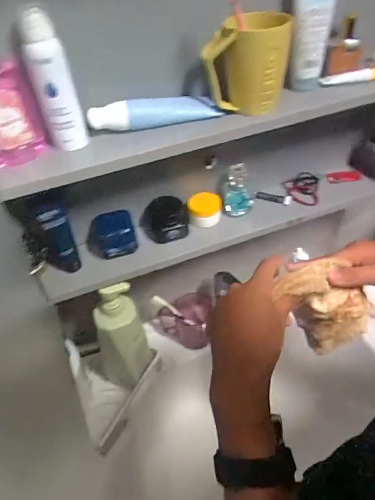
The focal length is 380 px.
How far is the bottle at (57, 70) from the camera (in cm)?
44.4
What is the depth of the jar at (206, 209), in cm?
65.5
